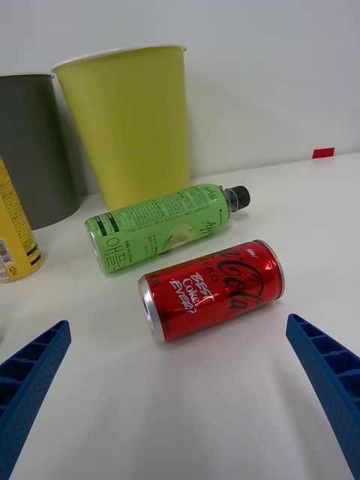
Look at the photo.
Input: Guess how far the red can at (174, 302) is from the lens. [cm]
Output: 20.4 cm
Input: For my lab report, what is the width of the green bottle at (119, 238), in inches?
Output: 2.3 in
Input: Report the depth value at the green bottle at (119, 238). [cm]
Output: 30.3 cm
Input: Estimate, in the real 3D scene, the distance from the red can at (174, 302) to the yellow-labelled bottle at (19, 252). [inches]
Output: 9.1 in
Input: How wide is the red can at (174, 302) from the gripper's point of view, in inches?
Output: 2.0 in
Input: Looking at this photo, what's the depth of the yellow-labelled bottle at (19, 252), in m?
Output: 0.341 m
